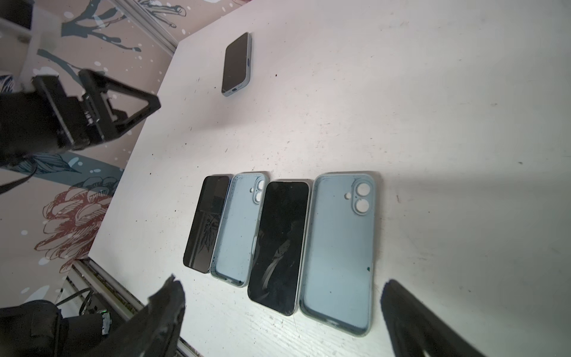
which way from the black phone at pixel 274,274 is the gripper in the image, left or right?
right
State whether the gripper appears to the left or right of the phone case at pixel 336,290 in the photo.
left
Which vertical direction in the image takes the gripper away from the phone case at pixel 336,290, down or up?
up
